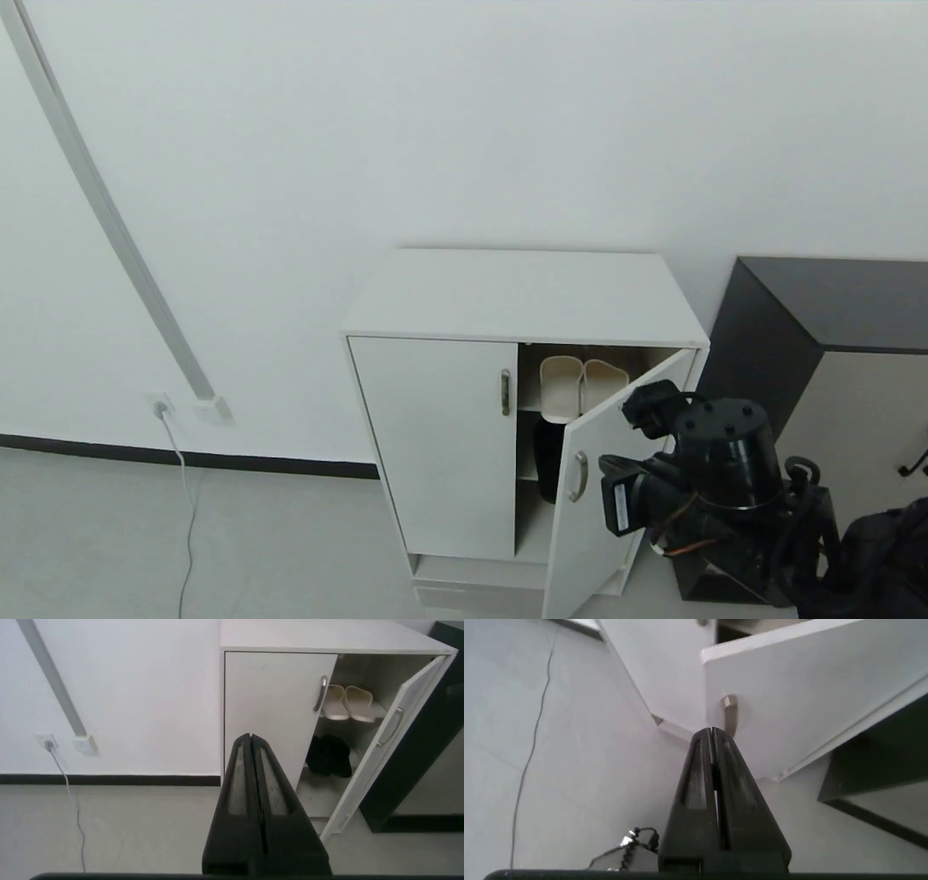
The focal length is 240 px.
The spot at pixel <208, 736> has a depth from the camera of 92.6 cm.
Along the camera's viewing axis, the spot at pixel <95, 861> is 86.6 cm out.
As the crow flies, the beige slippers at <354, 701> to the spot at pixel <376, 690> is 10.6 cm.
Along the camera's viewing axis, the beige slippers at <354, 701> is 66.7 cm out.
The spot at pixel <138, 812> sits 100.6 cm from the camera.
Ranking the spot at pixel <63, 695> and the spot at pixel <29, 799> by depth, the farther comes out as the spot at pixel <29, 799>.
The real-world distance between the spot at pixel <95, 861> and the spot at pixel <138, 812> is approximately 23.0 cm.
